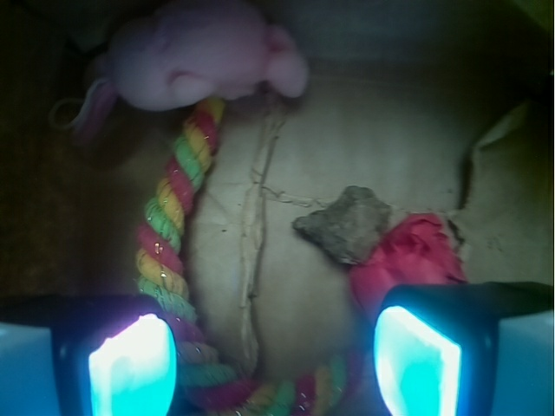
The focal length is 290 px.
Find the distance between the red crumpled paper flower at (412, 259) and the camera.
I'd estimate 11.6 cm.
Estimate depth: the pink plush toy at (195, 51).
That's 10.8 cm.
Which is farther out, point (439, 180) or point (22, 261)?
Point (439, 180) sits farther back.
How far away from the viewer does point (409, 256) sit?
It's 11.7 cm away.
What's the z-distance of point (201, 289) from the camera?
14.6 cm from the camera.
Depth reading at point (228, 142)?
15.4 cm from the camera.
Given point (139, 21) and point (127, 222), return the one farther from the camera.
point (127, 222)
